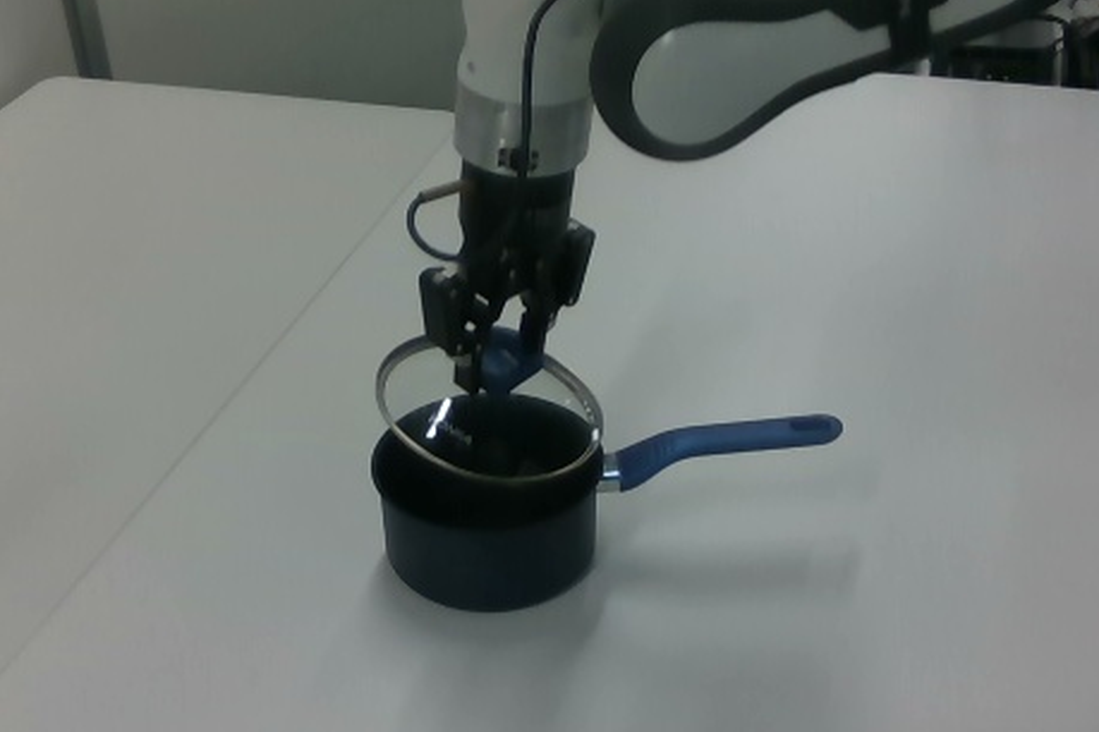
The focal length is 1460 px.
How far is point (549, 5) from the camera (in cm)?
83.5
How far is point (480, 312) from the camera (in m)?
0.982
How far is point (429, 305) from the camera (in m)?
0.967
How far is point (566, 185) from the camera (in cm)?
92.8
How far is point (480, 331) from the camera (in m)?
0.987
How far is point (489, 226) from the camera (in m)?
0.935
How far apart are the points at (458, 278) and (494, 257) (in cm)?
2.8
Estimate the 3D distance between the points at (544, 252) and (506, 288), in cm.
4.1
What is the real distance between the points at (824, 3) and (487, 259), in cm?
28.3
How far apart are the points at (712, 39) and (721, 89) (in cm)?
2.7
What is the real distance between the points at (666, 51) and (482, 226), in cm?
21.0
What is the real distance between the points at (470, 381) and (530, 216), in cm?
14.0
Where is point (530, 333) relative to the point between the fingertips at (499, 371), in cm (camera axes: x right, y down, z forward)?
2.2, -2.7, 0.0
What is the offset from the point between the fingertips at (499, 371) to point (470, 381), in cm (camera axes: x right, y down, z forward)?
-2.1, 0.8, -2.8
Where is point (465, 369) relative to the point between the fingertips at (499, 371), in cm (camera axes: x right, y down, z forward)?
-2.5, 0.0, -3.8
